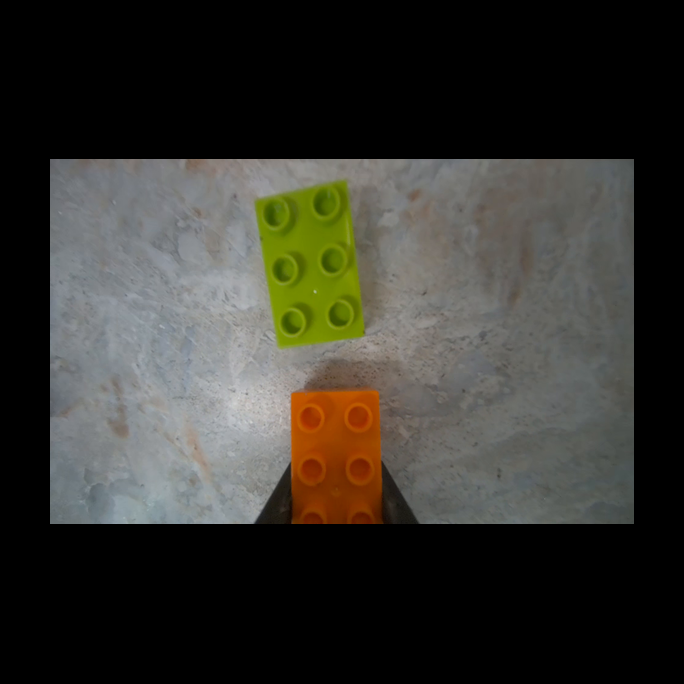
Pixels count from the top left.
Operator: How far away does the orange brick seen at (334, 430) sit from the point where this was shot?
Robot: around 7.5 cm
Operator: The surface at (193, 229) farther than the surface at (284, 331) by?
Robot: around 2.2 cm
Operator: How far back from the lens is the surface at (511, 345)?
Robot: around 8.6 cm
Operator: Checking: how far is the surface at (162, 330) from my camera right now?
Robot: around 9.8 cm
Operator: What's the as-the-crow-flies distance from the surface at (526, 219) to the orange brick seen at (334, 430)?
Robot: around 10.7 cm
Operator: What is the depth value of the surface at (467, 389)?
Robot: around 9.0 cm
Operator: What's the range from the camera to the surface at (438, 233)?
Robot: around 8.4 cm
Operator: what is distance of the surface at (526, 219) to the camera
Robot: around 8.1 cm
